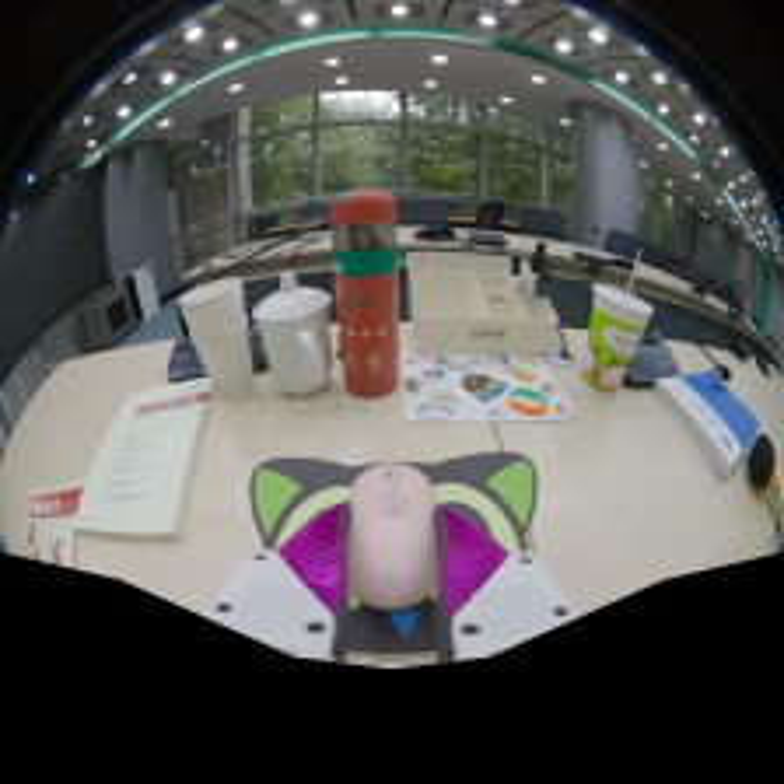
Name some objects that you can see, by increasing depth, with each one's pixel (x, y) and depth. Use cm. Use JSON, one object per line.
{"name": "red thermos bottle", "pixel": [362, 222], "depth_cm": 24.3}
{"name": "white paper cup", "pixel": [617, 323], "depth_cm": 27.7}
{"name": "white paper cup", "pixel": [225, 313], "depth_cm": 28.5}
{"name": "white ceramic mug", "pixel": [295, 320], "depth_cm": 28.5}
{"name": "white paper cup", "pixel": [229, 365], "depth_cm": 32.0}
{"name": "sticker sheet", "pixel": [453, 386], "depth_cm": 36.4}
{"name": "beige desk organizer", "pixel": [463, 302], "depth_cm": 43.8}

